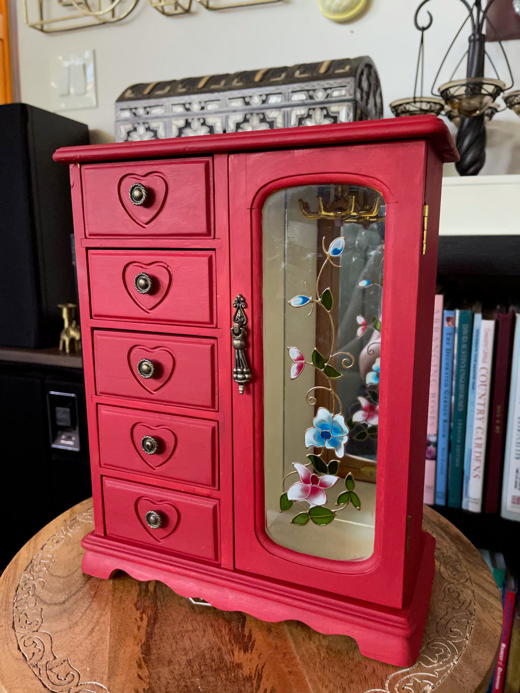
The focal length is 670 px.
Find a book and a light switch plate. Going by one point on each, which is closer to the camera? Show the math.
Book: pixel (434, 404), depth: about 95.8 cm
Light switch plate: pixel (73, 81), depth: about 121.4 cm
Comparison: 95.8 < 121.4
Closer: book
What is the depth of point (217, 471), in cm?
74.1
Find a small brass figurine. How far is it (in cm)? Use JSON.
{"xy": [69, 329], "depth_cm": 111.9}
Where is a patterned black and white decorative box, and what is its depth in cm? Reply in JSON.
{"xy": [251, 100], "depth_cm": 74.6}
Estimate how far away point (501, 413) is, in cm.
93.2
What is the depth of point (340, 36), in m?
1.032
